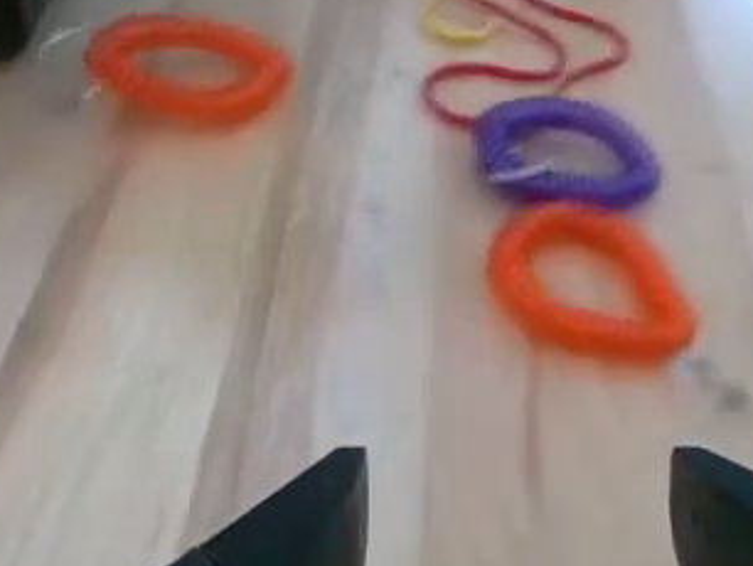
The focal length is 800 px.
What would you say the width of the purple coil at (x=515, y=119) is, in inches? Digits only. Answer: 2.2
What would you say the width of the orange coil at (x=613, y=338) is, in inches? Digits only. Answer: 2.1
What distance separates the orange coil at (x=613, y=338) from the camera, in inches? Digits only. Answer: 7.7
If I'm looking through this camera, how far away is the purple coil at (x=515, y=119), in inches? Digits only. Answer: 9.5
